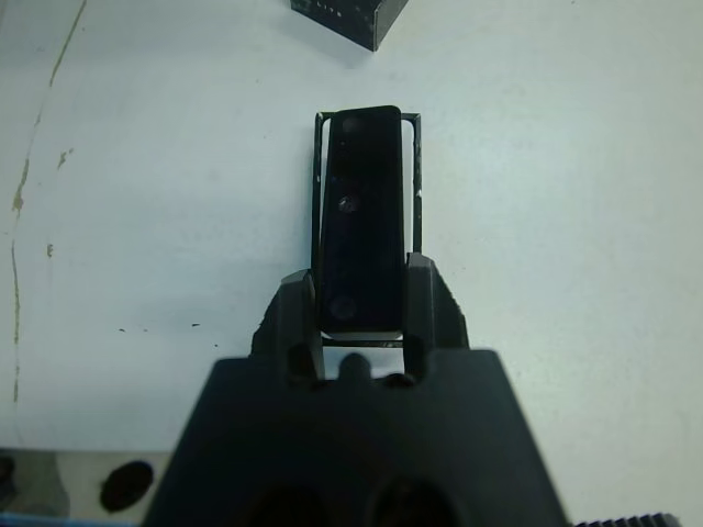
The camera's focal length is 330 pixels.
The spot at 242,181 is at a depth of 169 millimeters.
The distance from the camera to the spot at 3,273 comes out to 165 millimeters.
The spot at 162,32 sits 176 millimeters from the camera.
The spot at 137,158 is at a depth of 170 millimeters.
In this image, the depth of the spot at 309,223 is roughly 167 millimeters.
